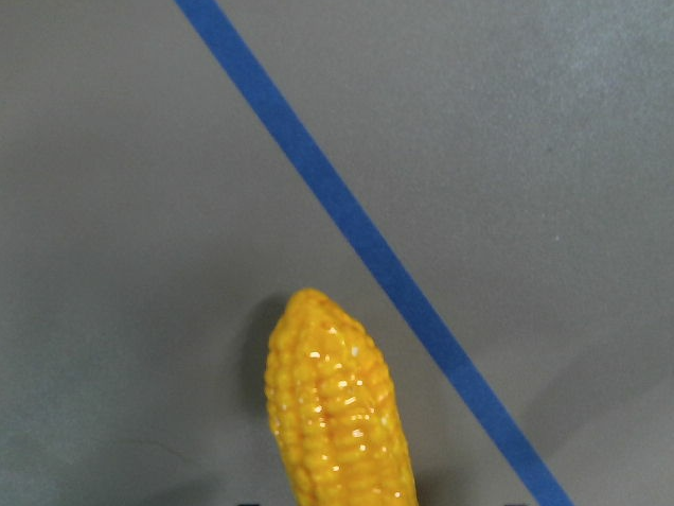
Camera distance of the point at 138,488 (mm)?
174 millimeters

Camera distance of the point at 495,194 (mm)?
151 millimeters

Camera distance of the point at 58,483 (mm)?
174 millimeters

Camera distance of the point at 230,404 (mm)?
167 millimeters

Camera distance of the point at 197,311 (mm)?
161 millimeters

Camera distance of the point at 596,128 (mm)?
146 millimeters

